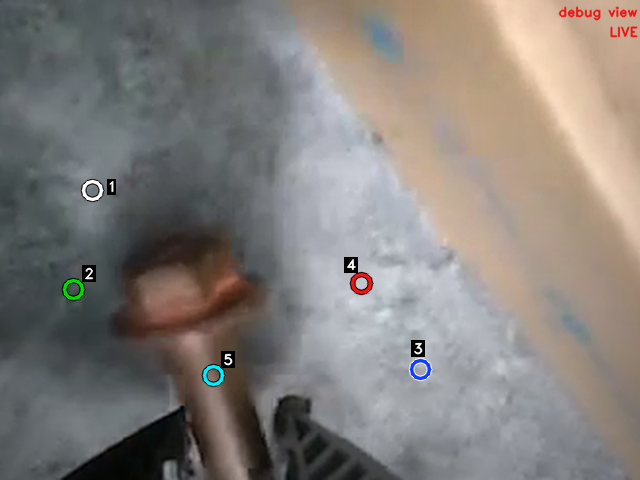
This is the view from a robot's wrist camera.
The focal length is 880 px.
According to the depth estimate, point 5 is 11.7 centimeters from the camera.
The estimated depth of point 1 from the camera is 11.8 centimeters.
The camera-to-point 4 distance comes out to 13.4 centimeters.
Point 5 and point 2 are 2.3 centimeters apart.
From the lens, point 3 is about 14.0 centimeters away.
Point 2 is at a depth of 12.0 centimeters.
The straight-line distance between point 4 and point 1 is 4.3 centimeters.
